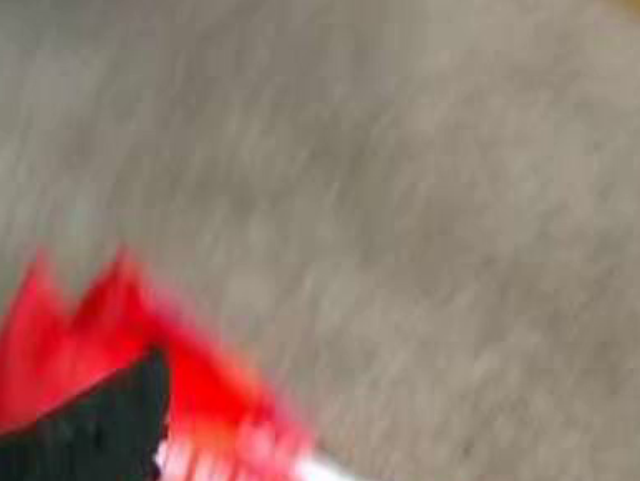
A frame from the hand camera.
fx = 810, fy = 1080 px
How much more distant than the spot at column 450, row 372 is the spot at column 617, row 9?
approx. 256 mm

How far back from the lens is the spot at column 489, row 297?
approx. 467 mm

How far is the spot at column 511, row 387 located from the spot at column 489, row 297?
approx. 47 mm

Say the depth of the spot at column 511, row 387.
approx. 437 mm

Camera distance of the spot at column 473, row 342?
approx. 444 mm

how far apart the spot at column 450, row 372 and the spot at column 179, row 161
approx. 165 mm

